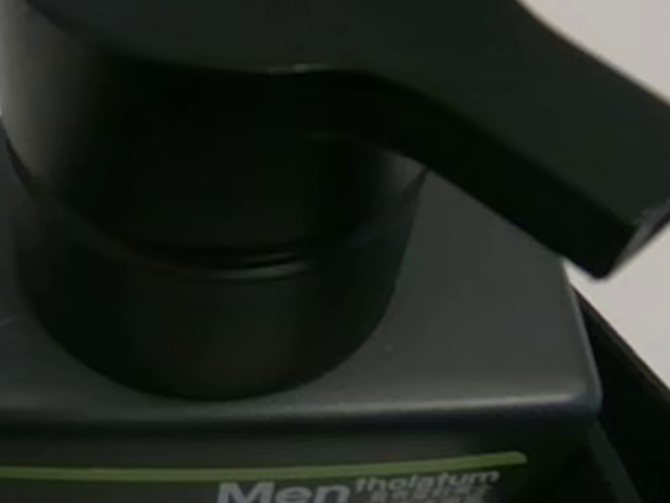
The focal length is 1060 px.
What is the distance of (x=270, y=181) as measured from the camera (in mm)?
69

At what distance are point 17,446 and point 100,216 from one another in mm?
24

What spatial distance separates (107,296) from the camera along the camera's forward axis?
7.8cm

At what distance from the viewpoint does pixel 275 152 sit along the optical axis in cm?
6.7

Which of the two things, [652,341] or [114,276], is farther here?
[652,341]

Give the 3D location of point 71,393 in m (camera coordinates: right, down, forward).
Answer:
(-0.022, 0.012, 0.085)

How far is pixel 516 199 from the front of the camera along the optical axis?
6.4 centimetres

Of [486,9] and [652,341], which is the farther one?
[652,341]

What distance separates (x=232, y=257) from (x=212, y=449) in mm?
22

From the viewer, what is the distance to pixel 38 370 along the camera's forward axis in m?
0.09

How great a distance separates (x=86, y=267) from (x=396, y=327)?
0.03 meters

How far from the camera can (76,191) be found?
0.07m

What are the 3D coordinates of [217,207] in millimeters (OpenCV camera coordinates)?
(-8, -3, 70)

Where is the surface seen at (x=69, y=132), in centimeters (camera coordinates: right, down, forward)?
(-1.7, -0.8, 6.8)

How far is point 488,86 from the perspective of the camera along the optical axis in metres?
0.07

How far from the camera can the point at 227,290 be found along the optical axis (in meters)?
0.08

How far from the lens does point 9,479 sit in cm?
8.8
